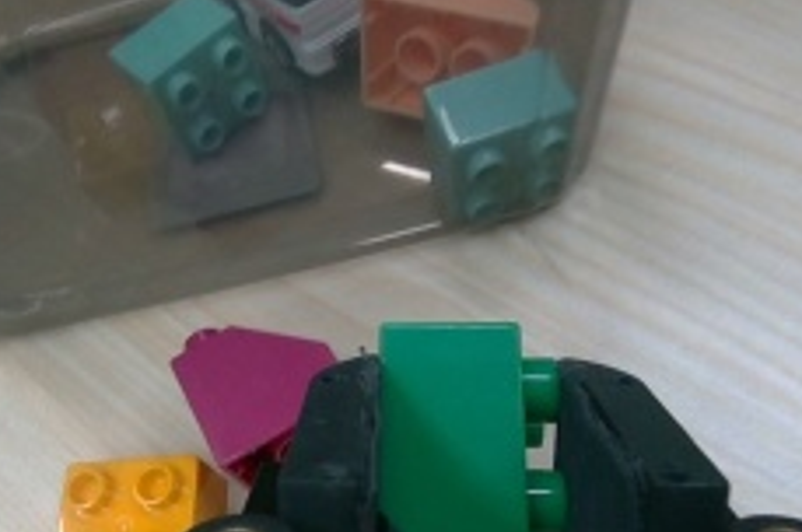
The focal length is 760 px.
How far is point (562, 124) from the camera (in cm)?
17.1
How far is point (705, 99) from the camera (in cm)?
21.3
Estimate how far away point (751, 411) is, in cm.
17.4
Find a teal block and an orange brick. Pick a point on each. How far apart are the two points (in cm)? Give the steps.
Teal block: at (502, 110), depth ~ 16.3 cm
Orange brick: at (134, 502), depth ~ 16.5 cm
Offset across the image ~ 11.6 cm
Depth offset = 16.5 - 16.3 = 0.2 cm
Straight-line distance = sqrt(offset across the image**2 + depth offset**2) = sqrt(11.6**2 + 0.2**2) = 11.6 cm
